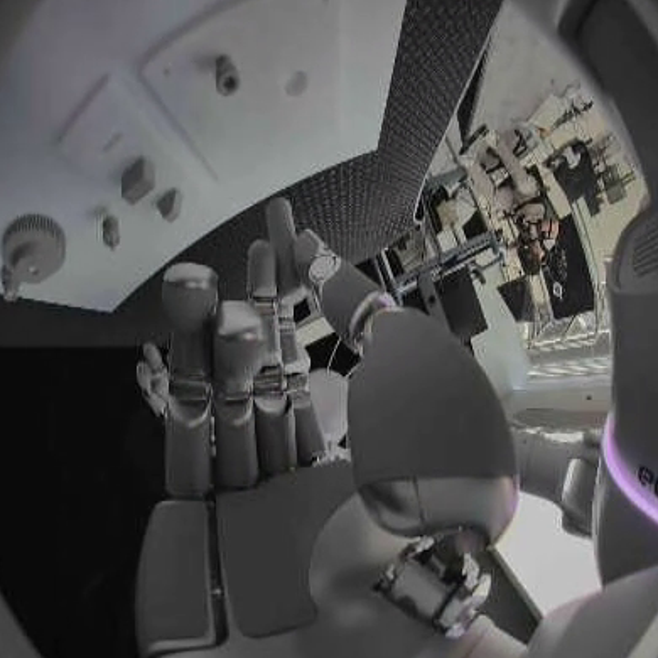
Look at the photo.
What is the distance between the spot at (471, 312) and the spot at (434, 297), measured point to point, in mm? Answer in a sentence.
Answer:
The direct distance between the spot at (471, 312) and the spot at (434, 297) works out to 236 mm.
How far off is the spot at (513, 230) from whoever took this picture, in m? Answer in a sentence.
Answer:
The spot at (513, 230) sits 2.055 m from the camera.
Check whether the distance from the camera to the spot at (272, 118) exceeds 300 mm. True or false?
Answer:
false
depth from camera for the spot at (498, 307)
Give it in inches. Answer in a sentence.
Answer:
The range from the camera to the spot at (498, 307) is 124.3 in.
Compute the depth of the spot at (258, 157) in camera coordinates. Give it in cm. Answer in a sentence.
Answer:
The spot at (258, 157) sits 17.6 cm from the camera.
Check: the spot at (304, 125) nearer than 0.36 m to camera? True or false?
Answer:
true
